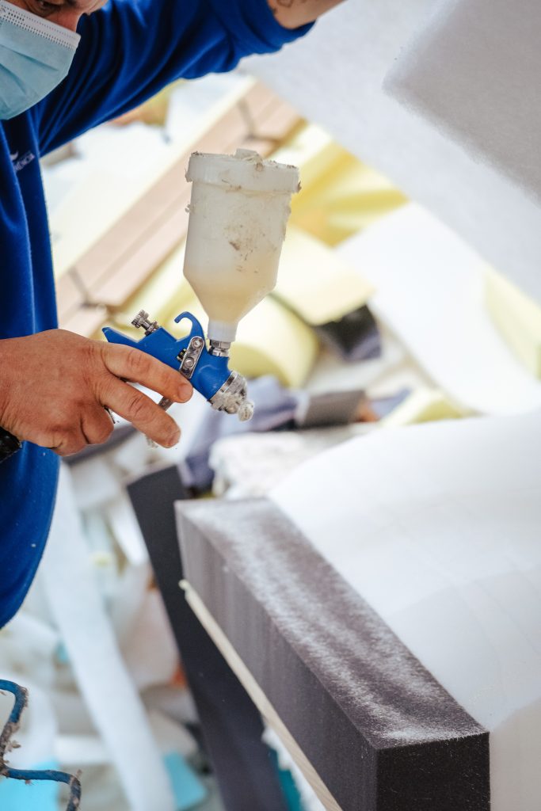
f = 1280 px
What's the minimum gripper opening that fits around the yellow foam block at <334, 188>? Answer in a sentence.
I'd estimate 24.4 cm.
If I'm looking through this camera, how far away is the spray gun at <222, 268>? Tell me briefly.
About 119.5 cm.
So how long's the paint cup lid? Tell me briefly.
Approximately 10.1 cm.
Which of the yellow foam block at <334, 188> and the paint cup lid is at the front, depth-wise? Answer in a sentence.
The paint cup lid is the nearer one.
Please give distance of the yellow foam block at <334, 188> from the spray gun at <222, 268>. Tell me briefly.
Looks like 155.5 cm.
